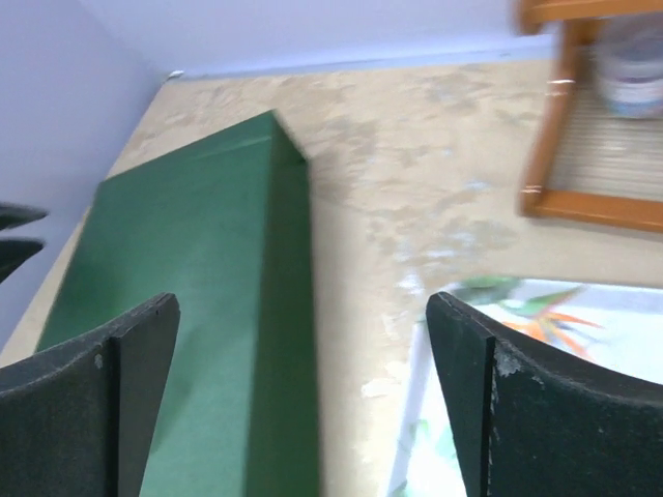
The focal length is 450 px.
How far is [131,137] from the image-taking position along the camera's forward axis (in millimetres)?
697

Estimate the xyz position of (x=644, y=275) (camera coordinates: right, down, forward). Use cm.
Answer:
(20.4, 1.8, 30.0)

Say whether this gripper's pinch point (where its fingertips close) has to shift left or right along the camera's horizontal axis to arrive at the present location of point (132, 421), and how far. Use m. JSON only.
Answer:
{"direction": "left", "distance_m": 0.039}

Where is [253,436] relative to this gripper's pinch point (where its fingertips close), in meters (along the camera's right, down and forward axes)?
(-0.039, 0.099, 0.125)

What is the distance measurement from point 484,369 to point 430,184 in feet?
1.051

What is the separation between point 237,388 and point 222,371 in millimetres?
19

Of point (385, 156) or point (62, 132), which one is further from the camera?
point (62, 132)

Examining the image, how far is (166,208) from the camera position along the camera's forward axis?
419mm

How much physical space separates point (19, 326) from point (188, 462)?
0.480 m

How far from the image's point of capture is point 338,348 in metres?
0.371

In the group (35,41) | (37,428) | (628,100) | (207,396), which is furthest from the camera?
(35,41)

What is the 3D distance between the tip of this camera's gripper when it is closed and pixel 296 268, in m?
0.233

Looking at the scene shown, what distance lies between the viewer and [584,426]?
6.8cm

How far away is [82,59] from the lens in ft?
2.182

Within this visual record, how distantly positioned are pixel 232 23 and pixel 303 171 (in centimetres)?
27.0

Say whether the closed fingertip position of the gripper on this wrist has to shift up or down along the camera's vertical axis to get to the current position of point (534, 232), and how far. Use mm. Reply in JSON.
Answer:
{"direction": "up", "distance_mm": 30}

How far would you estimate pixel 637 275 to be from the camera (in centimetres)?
30.2

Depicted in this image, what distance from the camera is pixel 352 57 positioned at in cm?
54.1

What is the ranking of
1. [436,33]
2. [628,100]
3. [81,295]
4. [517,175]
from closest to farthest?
[628,100] < [517,175] < [81,295] < [436,33]

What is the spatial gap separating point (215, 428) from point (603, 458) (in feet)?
0.853

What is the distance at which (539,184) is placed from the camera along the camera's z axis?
326 mm

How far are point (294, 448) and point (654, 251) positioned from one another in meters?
0.276

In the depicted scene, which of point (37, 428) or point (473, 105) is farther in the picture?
point (473, 105)

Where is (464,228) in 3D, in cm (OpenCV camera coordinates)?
(10.9, -1.6, 37.4)

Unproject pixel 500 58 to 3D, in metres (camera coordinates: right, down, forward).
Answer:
(0.163, -0.183, 0.440)

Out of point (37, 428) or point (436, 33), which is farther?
point (436, 33)

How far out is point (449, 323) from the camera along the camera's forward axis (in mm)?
131
